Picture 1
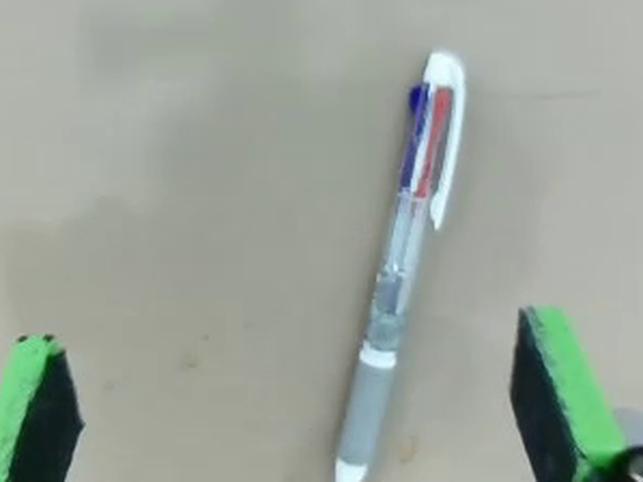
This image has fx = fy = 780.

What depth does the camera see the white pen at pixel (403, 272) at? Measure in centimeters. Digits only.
23.2
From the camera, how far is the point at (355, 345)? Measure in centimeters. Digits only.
24.1
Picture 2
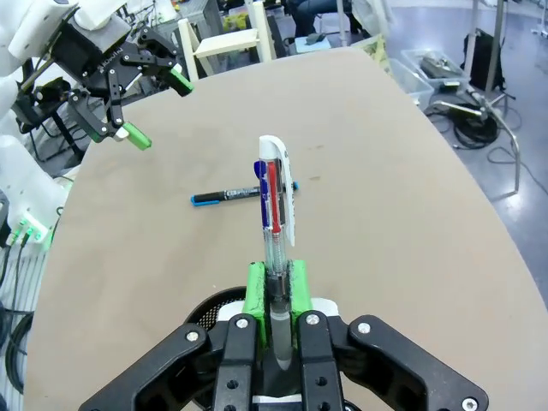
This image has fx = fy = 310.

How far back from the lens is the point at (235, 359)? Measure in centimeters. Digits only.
8.2
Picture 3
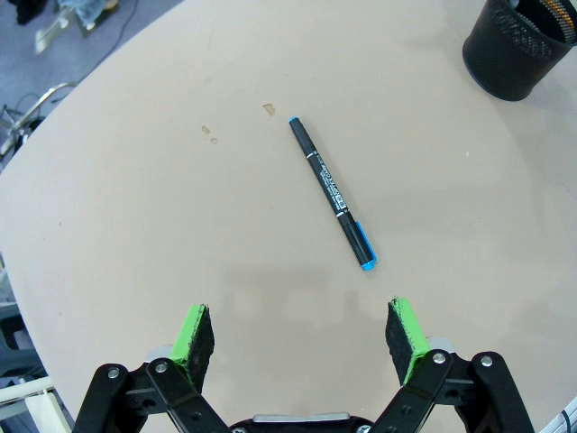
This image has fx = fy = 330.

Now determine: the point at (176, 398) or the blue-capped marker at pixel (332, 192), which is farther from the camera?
blue-capped marker at pixel (332, 192)
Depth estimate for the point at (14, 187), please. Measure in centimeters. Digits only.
30.6
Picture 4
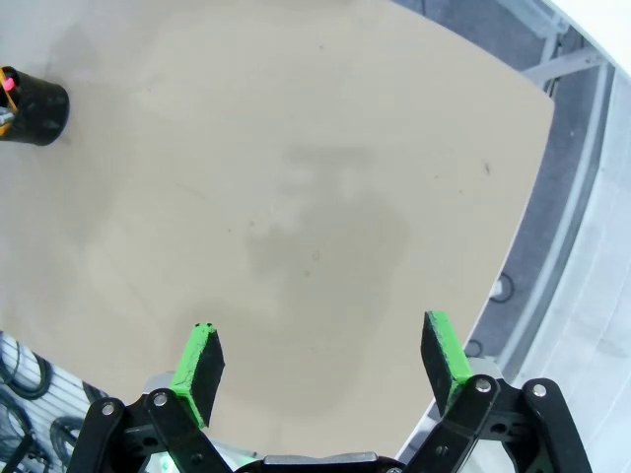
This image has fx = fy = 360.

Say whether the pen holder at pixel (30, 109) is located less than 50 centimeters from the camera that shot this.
yes
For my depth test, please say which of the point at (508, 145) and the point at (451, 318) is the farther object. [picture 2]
point at (508, 145)
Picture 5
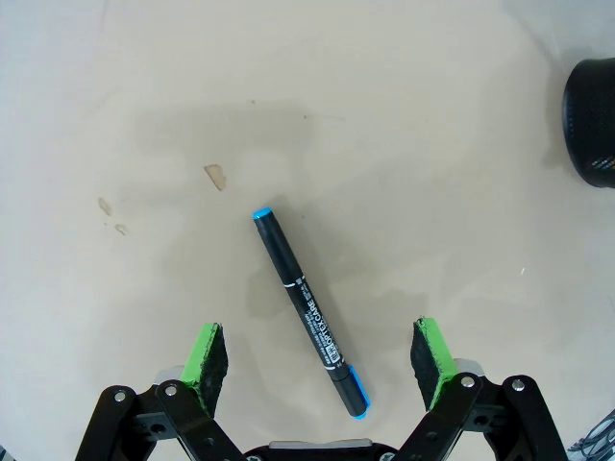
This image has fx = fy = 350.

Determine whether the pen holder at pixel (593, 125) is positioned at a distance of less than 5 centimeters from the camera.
no
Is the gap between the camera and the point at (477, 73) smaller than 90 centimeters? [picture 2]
no
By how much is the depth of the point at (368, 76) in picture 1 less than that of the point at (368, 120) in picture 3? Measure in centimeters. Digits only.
3.4
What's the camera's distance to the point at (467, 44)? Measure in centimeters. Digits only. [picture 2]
162.3
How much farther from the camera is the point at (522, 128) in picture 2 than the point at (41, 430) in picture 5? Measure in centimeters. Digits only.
131.6
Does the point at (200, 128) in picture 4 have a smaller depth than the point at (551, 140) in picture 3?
no
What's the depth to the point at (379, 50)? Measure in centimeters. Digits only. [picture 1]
21.6
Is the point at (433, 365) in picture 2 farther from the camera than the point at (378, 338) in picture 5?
no
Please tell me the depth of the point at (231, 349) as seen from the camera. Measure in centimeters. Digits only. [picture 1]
23.5
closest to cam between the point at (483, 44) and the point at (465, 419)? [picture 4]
point at (465, 419)
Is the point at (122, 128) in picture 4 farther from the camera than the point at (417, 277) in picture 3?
yes
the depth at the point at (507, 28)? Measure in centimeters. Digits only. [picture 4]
118.6
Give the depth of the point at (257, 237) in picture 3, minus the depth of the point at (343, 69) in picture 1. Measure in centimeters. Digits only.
3.9
